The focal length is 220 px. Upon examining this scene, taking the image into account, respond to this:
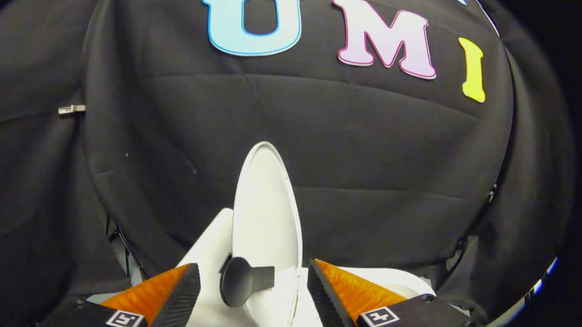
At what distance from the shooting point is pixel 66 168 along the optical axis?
21.49 inches

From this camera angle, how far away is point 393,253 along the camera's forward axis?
2.867 ft

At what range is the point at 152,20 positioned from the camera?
1.702 feet

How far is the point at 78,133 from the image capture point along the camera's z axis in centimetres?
58.1

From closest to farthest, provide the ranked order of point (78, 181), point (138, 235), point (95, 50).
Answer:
point (95, 50) → point (78, 181) → point (138, 235)

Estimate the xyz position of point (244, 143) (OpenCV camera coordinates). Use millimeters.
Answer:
(-143, -73, 688)

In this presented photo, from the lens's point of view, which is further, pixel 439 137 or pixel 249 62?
pixel 439 137

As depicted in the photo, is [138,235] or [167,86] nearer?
[167,86]

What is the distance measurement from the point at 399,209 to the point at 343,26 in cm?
77.5

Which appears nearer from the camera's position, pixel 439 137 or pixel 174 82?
pixel 174 82

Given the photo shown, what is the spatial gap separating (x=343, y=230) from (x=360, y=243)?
12.2 centimetres

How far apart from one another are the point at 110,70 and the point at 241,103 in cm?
55.2

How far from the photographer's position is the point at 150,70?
0.585 m

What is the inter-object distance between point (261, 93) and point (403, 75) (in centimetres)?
48.6

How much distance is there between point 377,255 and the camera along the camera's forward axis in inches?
34.33

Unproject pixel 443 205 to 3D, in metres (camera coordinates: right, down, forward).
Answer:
(0.686, 0.191, 0.800)

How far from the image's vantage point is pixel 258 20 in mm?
561

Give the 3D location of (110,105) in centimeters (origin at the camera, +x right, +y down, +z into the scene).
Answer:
(-65.6, -27.0, 60.8)

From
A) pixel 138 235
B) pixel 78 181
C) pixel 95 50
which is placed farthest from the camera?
pixel 138 235

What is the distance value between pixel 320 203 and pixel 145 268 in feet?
3.318

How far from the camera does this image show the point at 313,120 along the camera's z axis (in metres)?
0.678

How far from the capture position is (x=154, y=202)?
0.784m

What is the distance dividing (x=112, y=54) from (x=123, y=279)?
4.074ft
